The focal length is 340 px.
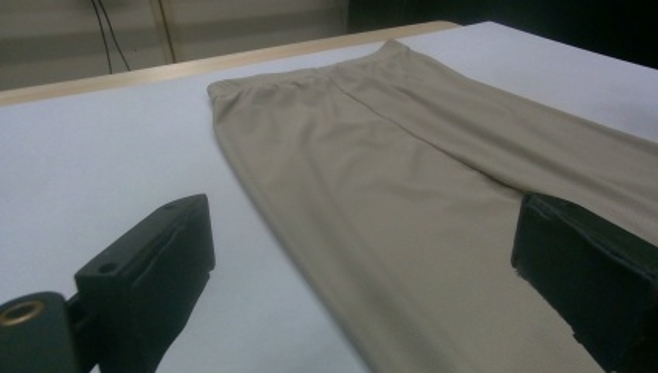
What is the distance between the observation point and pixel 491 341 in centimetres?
16.4

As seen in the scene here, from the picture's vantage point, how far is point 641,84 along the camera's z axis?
0.427m

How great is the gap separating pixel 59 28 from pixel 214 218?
1339 millimetres

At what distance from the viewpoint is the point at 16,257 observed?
0.599 feet

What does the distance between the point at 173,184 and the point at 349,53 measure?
12.24 inches

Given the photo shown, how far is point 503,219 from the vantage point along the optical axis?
8.93 inches

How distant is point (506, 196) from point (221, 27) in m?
1.508

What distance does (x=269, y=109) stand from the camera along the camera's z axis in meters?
0.318

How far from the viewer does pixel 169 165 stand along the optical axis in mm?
250

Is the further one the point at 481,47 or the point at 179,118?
the point at 481,47

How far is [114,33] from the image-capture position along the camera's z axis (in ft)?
4.005

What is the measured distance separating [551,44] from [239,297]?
0.618 meters

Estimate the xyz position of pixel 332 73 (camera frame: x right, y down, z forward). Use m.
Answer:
(0.004, -0.130, 0.388)

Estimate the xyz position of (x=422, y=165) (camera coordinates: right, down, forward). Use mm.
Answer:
(74, -17, 267)

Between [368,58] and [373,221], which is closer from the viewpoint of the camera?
[373,221]

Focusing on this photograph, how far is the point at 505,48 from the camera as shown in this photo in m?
0.508

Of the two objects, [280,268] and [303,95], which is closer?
[280,268]

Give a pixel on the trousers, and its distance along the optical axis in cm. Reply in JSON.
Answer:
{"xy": [404, 193], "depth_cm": 24.1}
